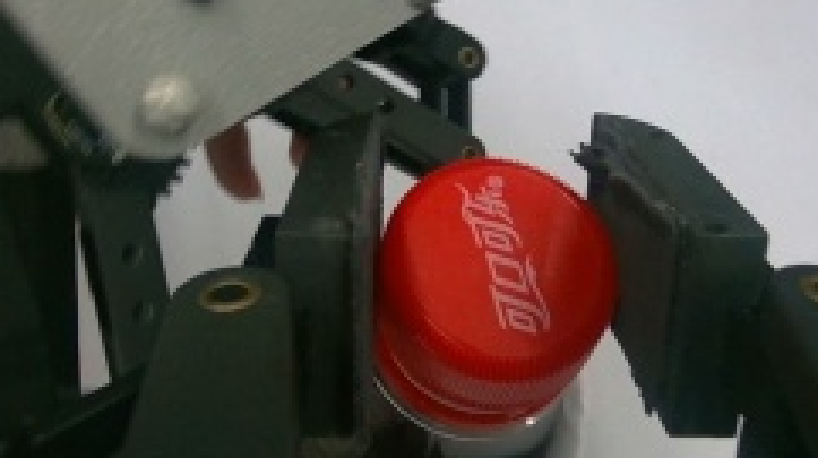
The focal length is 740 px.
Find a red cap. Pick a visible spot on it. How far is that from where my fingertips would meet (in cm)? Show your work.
Where the fingertips would meet: at (478, 174), depth ≈ 11.2 cm
Red cap: at (490, 286), depth ≈ 8.3 cm
Forward = object depth − fingertip depth = 8.3 − 11.2 = -2.9 cm
Right of the fingertips ≈ -0.1 cm
Down from the fingertips ≈ 1.1 cm
Straight-line distance = √(forward² + right² + down²) = √((-2.9)² + (-0.1)² + 1.1²) = 3.1 cm
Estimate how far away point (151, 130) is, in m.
0.077
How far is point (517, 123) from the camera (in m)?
0.339
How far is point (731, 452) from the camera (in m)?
0.274
